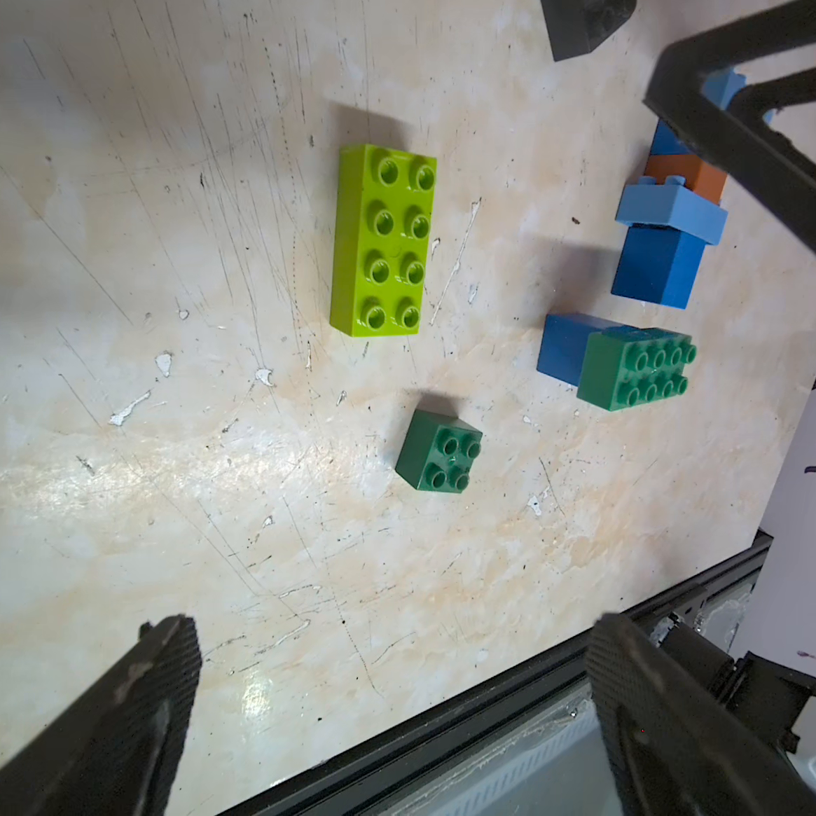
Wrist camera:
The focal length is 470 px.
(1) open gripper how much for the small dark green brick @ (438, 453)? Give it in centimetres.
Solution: 3.6 centimetres
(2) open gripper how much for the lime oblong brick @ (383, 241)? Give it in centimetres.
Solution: 3.6 centimetres
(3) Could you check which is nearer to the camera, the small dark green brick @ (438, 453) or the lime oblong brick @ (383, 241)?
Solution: the lime oblong brick
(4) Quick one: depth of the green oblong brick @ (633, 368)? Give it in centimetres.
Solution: 21.3 centimetres
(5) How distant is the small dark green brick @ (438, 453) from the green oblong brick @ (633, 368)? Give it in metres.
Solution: 0.095 metres
